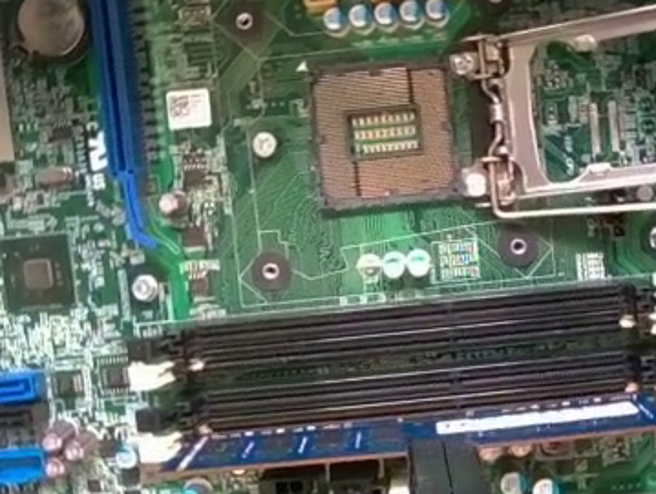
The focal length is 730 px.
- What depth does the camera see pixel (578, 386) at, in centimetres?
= 20.9
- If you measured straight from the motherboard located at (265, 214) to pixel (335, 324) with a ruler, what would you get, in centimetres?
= 3.9
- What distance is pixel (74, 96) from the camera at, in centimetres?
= 22.5
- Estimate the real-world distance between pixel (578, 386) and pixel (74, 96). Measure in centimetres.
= 17.5
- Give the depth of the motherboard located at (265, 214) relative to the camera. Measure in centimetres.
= 22.1
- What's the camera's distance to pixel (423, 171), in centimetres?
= 21.4
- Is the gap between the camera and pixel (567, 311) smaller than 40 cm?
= yes
